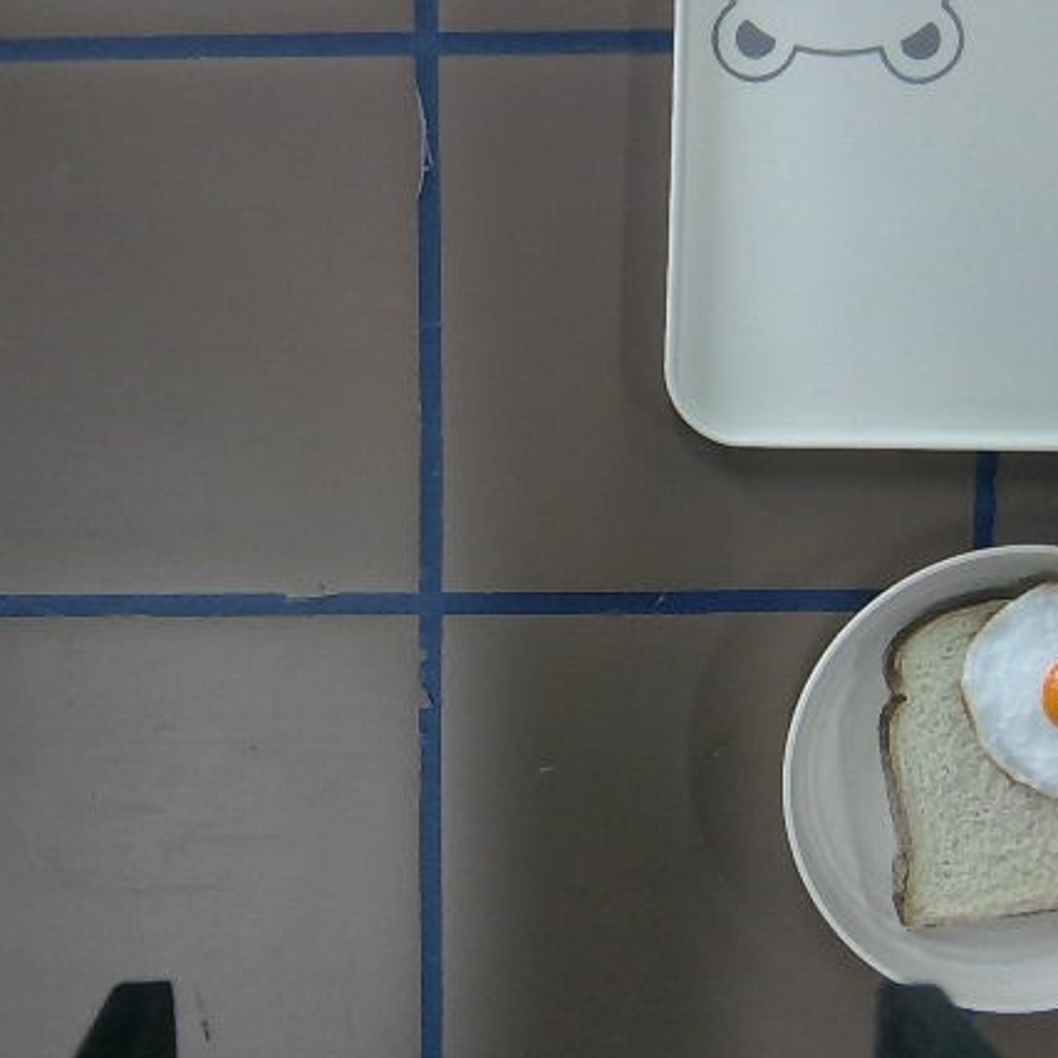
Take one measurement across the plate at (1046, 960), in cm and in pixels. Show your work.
Physical size ~ 19.7 cm
Edges: (998, 548), (998, 1012)
Size in pixels = 1012 - 548 = 464 px
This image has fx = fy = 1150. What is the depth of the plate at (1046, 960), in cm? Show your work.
Distance from the camera = focal length * physical size / size in pixels = 1150 * 19.7 / 464 = 48.8 cm
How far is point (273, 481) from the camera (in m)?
0.500
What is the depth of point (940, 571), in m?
0.472
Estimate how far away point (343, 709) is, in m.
0.506
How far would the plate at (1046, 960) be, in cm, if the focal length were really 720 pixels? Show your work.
Distance from the camera = focal length * physical size / size in pixels = 720 * 19.7 / 464 = 30.6 cm
